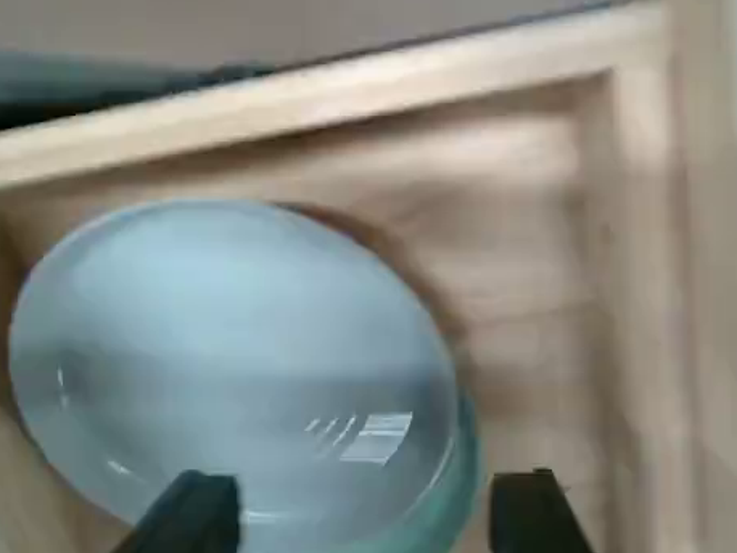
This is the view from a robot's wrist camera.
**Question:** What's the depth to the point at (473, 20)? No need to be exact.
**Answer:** 16 in

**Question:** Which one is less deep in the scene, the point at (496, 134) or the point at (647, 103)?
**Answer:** the point at (647, 103)

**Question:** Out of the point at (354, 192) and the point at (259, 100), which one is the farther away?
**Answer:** the point at (354, 192)

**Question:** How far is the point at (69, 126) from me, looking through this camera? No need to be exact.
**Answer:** 7 in

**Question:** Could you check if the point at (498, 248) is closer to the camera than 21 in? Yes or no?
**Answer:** yes

